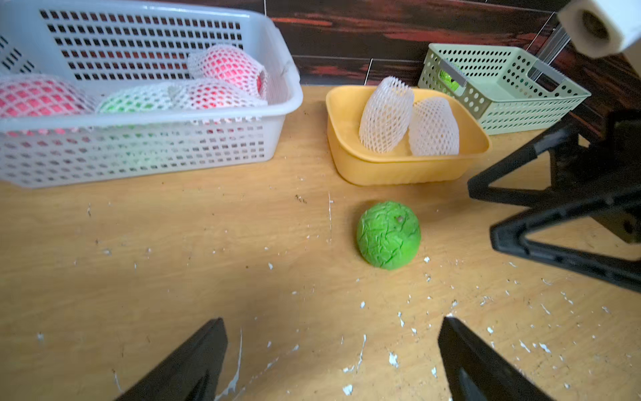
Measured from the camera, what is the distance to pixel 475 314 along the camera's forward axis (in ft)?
0.83

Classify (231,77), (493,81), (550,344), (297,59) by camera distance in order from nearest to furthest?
(550,344) → (231,77) → (297,59) → (493,81)

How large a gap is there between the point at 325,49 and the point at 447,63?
0.24 meters

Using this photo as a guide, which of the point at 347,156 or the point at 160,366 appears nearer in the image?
the point at 160,366

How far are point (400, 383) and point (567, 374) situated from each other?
0.18m

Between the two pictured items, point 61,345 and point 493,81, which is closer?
point 61,345

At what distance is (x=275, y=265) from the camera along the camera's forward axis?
248 mm

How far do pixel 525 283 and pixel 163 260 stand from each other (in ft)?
1.40

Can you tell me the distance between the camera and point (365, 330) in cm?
22.5

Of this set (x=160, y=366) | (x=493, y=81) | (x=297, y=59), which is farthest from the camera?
(x=493, y=81)

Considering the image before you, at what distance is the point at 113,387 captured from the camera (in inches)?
6.89

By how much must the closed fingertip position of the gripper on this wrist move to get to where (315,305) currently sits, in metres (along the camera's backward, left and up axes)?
(-0.136, 0.013, -0.049)

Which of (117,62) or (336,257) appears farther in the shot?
(117,62)

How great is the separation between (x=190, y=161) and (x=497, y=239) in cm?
31.7

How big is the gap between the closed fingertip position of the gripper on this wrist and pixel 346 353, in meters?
0.14

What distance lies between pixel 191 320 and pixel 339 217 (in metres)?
0.19

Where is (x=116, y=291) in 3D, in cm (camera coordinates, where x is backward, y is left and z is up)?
(-21.1, 19.9, -7.8)

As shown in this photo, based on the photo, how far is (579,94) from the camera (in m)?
0.47

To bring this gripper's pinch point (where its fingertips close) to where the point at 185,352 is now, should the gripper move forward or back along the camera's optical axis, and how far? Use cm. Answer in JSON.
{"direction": "back", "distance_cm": 2.2}

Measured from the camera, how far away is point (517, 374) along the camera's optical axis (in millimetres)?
66

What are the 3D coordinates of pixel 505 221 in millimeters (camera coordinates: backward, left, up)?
(-138, -109, -11)

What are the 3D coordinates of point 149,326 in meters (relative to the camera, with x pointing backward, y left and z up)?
(-0.200, 0.160, -0.103)

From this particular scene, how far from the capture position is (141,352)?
0.19m

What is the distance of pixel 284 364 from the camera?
0.656ft

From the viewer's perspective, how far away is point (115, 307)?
0.20 m

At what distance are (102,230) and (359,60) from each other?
0.51 m

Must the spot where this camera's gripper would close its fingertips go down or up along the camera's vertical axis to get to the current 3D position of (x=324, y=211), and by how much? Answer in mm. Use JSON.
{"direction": "up", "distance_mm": 40}
